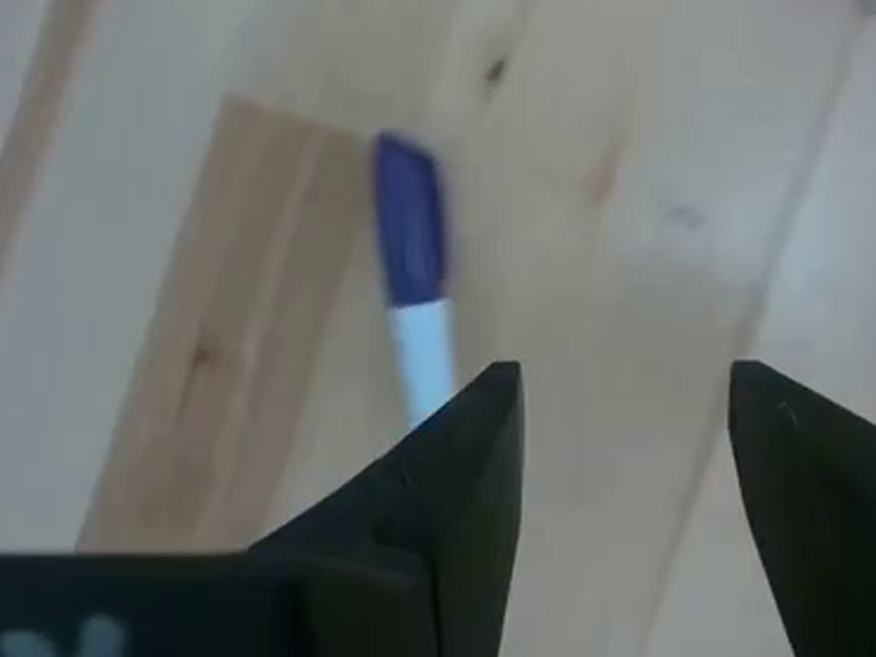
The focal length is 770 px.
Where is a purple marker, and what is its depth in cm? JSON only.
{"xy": [412, 270], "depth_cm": 16.5}
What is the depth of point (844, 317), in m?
0.18
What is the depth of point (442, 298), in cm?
16.9
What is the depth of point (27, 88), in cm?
17.0
